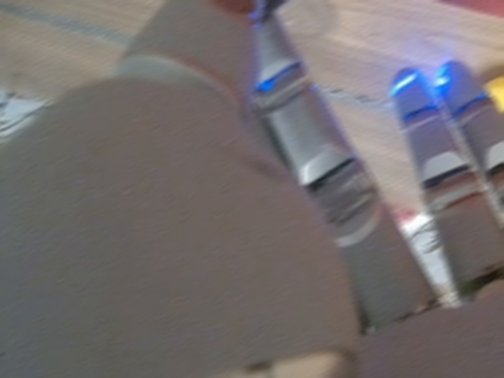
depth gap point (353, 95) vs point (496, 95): 0.123m
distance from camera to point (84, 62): 0.567m
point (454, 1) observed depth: 0.181m
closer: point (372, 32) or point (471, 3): Point (471, 3)
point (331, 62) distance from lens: 0.345m
